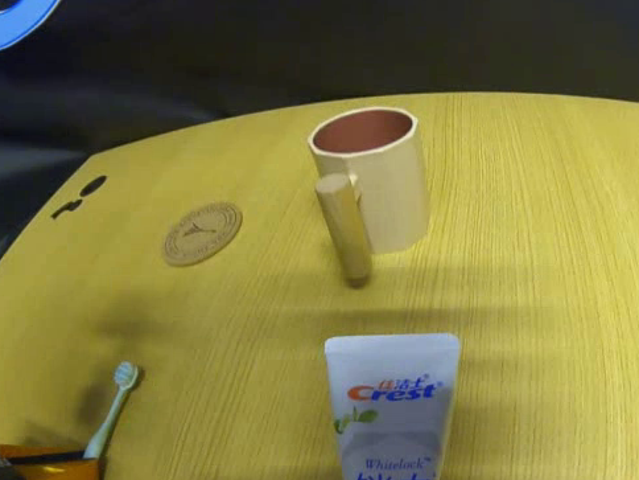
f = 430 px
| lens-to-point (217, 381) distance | 278 millimeters. |
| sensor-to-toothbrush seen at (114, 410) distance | 280 millimeters. |
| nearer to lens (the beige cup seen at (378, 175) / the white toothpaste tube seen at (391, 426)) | The white toothpaste tube. |
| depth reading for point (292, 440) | 227 millimeters. |
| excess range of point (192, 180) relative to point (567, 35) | 148 millimeters. |
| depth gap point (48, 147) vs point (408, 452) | 586 millimeters. |
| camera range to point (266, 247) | 373 millimeters. |
